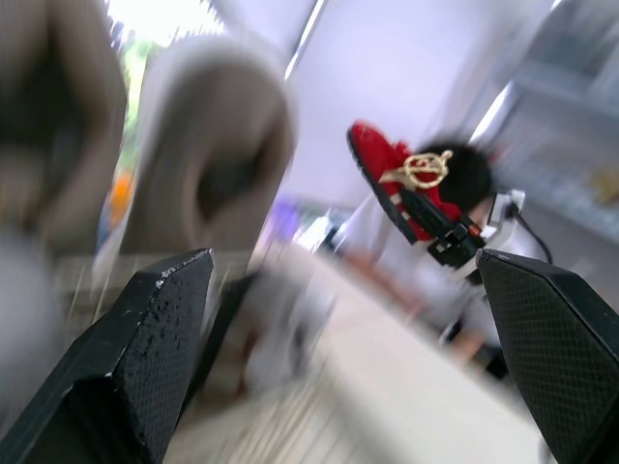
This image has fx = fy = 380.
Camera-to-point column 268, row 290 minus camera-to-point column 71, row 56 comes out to 9 centimeters.
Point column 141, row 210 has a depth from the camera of 18 centimeters.
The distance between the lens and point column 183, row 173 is 17 centimeters.
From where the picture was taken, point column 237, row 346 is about 22 centimeters away.
